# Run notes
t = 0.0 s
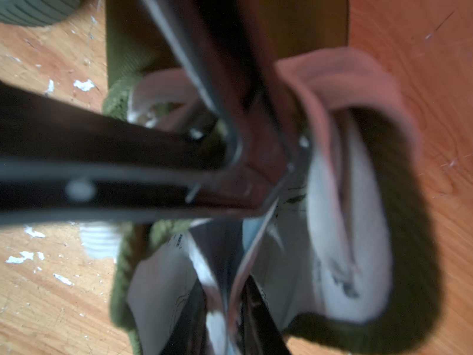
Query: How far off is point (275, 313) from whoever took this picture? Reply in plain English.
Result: 8.7 cm or so.
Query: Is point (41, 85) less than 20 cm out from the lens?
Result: yep
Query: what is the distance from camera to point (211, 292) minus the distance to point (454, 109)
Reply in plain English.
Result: Looks like -5.8 cm.
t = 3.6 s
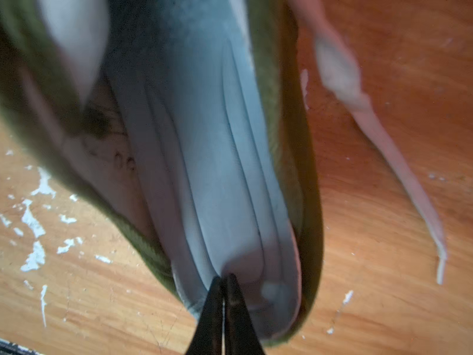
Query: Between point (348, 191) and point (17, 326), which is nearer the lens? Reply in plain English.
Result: point (348, 191)
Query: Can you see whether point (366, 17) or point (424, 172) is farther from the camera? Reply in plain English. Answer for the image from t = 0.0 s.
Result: It's point (424, 172).
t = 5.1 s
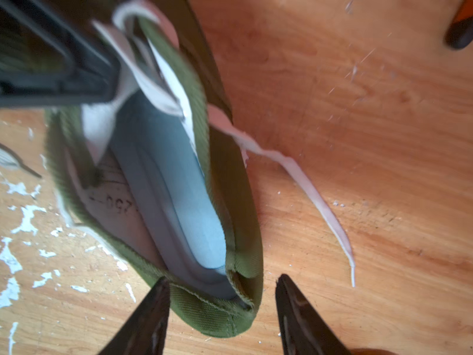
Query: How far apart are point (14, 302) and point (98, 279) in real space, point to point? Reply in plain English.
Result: ~8.0 cm
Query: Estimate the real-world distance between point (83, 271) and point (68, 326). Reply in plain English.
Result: Roughly 5.6 cm.
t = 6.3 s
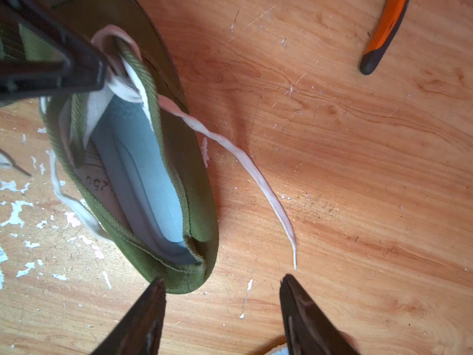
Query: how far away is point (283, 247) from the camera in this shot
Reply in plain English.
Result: Roughly 21.8 cm from the viewpoint.
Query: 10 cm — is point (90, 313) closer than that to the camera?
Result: nope
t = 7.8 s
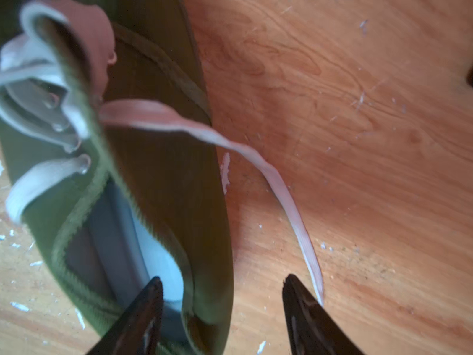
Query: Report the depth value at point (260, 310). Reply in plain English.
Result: The depth is 16.4 cm.
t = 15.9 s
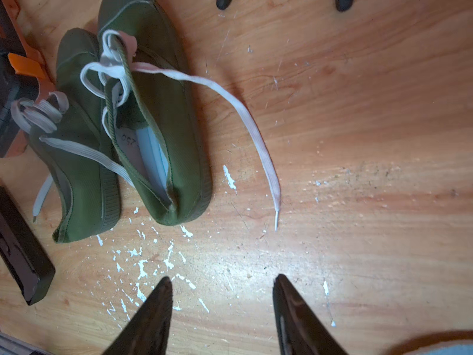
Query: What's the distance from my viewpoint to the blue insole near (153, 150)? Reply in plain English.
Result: Approximately 22.6 cm.
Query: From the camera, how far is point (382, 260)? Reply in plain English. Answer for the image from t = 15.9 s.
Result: I'd say 18.4 cm.
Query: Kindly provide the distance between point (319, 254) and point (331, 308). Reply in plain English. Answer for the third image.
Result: Roughly 5.4 cm.
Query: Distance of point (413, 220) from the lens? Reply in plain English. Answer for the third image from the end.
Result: About 23.2 cm.
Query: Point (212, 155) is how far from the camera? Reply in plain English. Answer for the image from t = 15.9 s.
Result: Approximately 23.2 cm.
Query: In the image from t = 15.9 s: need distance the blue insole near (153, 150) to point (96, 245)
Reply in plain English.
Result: approx 21.9 cm
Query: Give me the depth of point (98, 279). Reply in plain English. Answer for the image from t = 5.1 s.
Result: Somewhere near 17.5 cm.
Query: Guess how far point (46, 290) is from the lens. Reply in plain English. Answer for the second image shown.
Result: Maybe 17.5 cm.
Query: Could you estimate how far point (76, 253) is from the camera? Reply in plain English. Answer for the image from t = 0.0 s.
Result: Depth: 14.3 cm.
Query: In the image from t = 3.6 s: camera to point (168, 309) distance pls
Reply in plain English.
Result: It's about 17.2 cm away.
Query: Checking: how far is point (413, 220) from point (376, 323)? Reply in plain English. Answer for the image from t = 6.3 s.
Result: roughly 11.7 cm
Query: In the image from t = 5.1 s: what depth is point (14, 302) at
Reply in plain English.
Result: Maybe 17.2 cm.
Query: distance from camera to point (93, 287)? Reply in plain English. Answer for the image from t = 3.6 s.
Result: 17.1 cm, roughly.
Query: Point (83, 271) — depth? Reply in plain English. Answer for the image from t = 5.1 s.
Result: It's about 17.2 cm away.
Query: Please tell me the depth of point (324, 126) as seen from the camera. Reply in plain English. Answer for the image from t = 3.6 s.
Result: 12.4 cm, roughly.
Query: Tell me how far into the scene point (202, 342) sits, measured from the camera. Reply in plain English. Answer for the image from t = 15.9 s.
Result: Looks like 26.4 cm.
